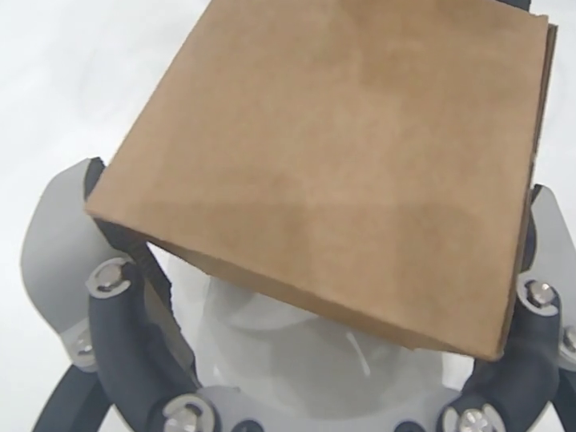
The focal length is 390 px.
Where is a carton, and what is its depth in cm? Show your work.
Position in the image: (342, 142)
Endpoints: (157, 86), (527, 197)
Size in pixels = sqrt((527 - 157)^2 + (197 - 86)^2) = 386 px
Real size: about 8.3 cm
Depth = focal length * real size / size in pixels = 390 * 8.3 / 386 = 8.4 cm
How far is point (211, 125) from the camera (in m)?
0.082
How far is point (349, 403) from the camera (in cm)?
13.1
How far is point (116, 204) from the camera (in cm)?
7.5
